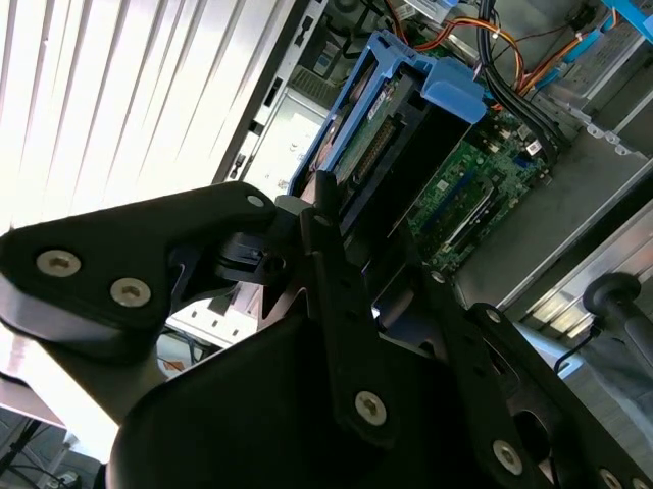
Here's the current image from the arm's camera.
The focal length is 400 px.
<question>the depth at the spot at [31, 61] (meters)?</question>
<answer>It's roughly 0.506m from the lens.</answer>
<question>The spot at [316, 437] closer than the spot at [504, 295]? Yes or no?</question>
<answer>Yes</answer>
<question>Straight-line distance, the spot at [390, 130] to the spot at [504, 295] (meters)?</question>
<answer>About 0.375m apart.</answer>
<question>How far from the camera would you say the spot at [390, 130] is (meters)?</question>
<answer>That's 0.129m.</answer>
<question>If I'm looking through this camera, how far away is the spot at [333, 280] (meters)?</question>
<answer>About 0.092m from the camera.</answer>
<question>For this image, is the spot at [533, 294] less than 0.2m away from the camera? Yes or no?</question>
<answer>No</answer>
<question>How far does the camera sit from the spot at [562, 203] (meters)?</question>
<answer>0.459m, roughly.</answer>
